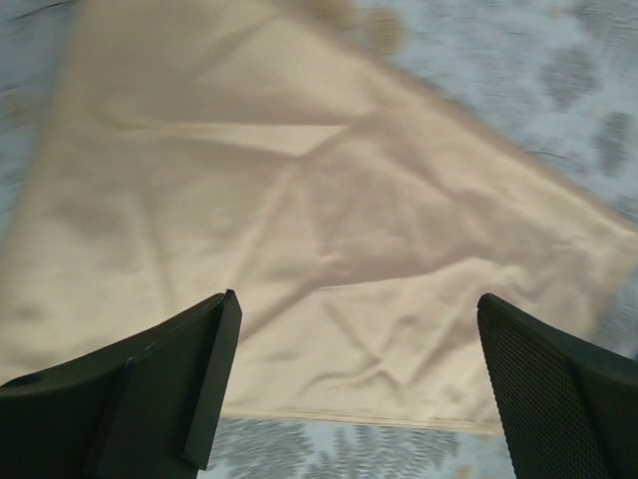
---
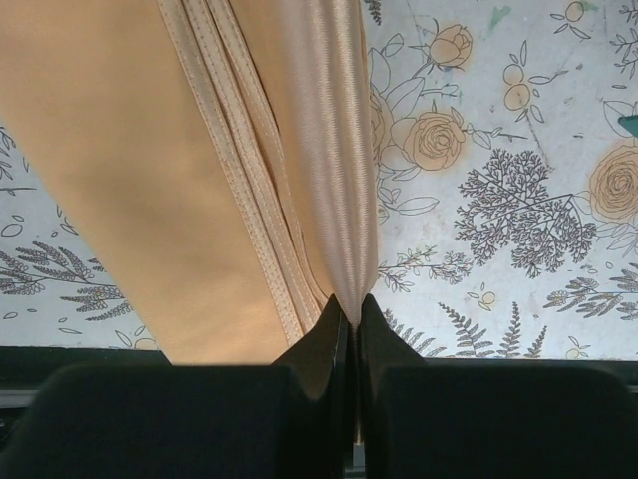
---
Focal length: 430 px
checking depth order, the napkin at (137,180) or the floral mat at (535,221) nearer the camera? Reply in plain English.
the napkin
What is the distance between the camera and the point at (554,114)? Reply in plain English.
It's roughly 7.5 inches from the lens.
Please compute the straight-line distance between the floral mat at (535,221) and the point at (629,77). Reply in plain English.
Approximately 3.1 inches.
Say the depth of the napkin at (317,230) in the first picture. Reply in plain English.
10.9 inches or so.
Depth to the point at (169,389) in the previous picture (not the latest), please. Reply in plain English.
Estimated at 3.9 inches.
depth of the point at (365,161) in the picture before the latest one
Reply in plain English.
The camera is 11.0 inches from the point at (365,161) in the picture before the latest one.
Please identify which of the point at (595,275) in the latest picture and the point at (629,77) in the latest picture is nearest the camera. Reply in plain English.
The point at (629,77) in the latest picture is nearer the lens.
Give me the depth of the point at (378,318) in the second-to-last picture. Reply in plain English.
I'd say 12.2 inches.
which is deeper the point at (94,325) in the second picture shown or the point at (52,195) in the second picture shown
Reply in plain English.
The farther one is the point at (94,325) in the second picture shown.
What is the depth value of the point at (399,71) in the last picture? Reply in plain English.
The depth is 7.1 inches.
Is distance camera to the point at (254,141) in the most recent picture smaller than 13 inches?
yes
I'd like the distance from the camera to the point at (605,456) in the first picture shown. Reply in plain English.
2.6 inches.
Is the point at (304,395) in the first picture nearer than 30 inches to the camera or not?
yes
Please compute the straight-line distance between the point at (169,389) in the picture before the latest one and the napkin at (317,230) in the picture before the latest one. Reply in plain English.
It comes to 7.2 inches.
